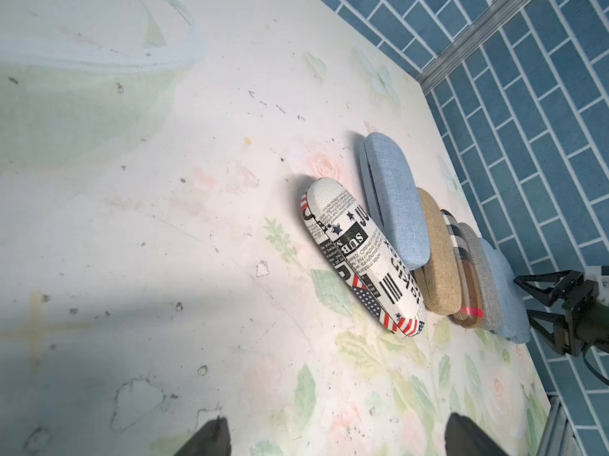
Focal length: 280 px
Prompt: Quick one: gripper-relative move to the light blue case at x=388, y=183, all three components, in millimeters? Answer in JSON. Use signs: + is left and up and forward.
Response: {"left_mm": -55, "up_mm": 26, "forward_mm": 238}

